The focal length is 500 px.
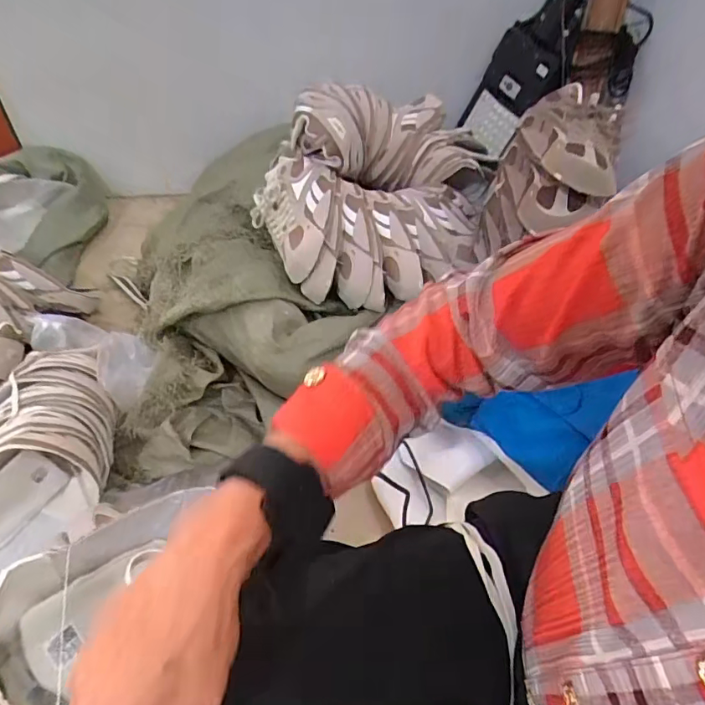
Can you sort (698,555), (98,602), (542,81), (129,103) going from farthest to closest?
(542,81)
(129,103)
(98,602)
(698,555)

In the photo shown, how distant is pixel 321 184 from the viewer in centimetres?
81.6

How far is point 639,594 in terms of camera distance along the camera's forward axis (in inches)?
7.91

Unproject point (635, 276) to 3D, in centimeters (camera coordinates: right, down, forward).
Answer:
(12.6, -3.4, 22.2)

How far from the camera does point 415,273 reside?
0.796 m

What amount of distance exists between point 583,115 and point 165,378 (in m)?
0.754

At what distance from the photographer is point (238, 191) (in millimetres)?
1065

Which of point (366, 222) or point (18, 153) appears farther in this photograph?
point (18, 153)

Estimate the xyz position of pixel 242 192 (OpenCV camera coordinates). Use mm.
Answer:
(-237, -346, 1075)

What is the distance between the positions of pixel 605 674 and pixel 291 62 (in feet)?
2.674

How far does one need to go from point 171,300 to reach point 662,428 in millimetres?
819

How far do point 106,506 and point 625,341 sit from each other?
2.207 feet

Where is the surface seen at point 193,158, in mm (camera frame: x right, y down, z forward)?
(-384, -470, 1208)

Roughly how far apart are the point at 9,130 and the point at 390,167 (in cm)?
89.1

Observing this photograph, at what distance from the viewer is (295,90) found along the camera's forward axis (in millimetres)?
890

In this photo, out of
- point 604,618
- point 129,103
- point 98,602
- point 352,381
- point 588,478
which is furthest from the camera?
point 129,103

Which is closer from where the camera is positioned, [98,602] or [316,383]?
[316,383]

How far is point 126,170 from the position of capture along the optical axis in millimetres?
1264

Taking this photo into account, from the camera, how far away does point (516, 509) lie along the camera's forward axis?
1.507 ft

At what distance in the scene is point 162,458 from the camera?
0.781 m

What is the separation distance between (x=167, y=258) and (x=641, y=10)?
1088 millimetres

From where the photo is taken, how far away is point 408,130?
0.936 meters

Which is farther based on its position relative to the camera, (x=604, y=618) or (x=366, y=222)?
(x=366, y=222)
